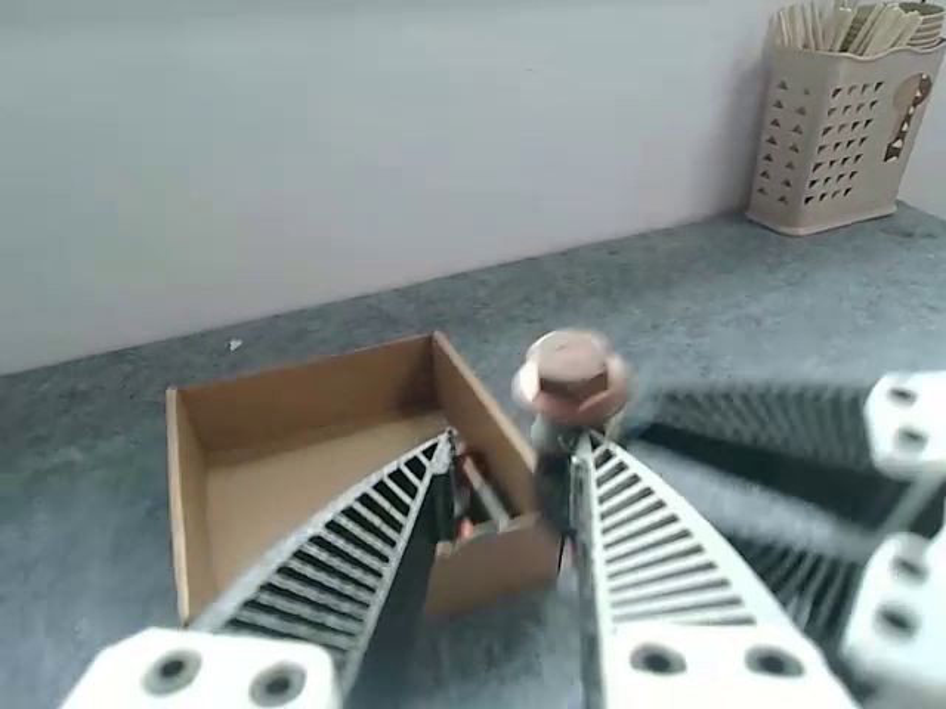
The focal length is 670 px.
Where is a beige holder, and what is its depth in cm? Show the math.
Pixel: (840, 127)
Edges: (831, 227), (858, 57)
Apparent size = sqrt((858 - 831)**2 + (227 - 57)**2) = 172 px
True size ~ 15.2 cm
Depth = focal length * true size / apparent size = 670 * 15.2 / 172 = 59.2 cm
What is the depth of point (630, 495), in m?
0.103
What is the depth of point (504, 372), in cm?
41.6
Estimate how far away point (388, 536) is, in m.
0.103
